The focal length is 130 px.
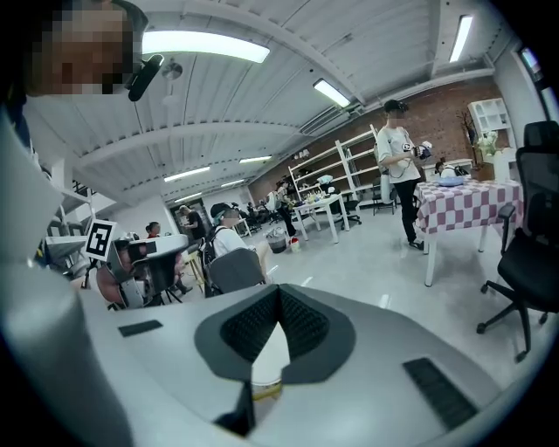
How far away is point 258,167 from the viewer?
5419 mm

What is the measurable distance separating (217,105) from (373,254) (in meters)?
3.450

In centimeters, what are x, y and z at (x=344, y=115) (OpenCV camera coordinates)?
(186.3, -296.3, 293.6)

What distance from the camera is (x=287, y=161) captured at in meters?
5.154

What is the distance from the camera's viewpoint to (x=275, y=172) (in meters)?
5.537

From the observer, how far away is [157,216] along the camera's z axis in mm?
3675

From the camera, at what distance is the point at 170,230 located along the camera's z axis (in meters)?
4.030

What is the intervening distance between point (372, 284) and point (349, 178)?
307.2 cm

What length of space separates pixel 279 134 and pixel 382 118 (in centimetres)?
306.8

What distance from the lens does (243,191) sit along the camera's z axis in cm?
549.7

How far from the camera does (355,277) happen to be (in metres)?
1.336

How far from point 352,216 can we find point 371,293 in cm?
224.2

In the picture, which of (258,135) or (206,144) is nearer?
(206,144)

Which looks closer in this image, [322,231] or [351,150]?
[322,231]

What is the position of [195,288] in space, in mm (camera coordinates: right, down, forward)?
(-1777, 1463, 2326)

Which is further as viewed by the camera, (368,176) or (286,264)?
(368,176)

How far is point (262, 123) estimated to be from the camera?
2.899 meters
